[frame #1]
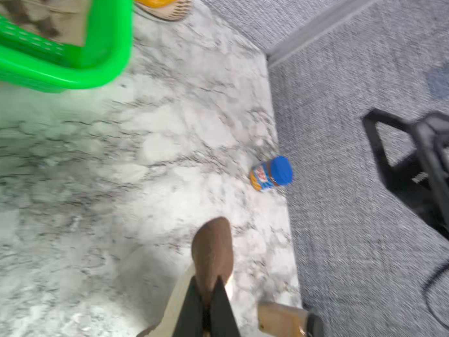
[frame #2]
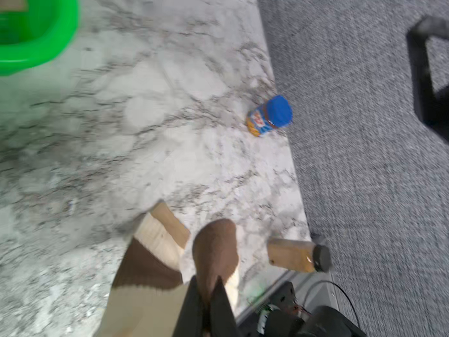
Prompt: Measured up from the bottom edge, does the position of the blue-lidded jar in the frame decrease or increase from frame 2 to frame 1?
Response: decrease

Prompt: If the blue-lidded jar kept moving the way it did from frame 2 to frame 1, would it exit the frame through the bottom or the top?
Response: the bottom

